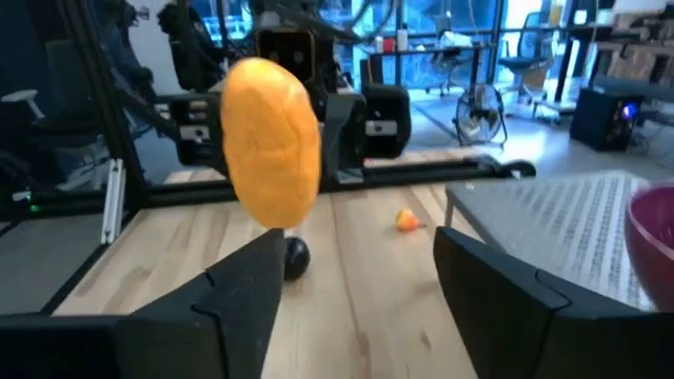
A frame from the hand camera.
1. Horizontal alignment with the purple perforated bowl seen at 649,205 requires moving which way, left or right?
right
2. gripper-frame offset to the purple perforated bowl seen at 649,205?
190 millimeters to the right / 32 millimeters down / 105 millimeters forward
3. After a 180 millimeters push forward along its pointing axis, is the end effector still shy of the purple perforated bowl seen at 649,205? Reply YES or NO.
NO
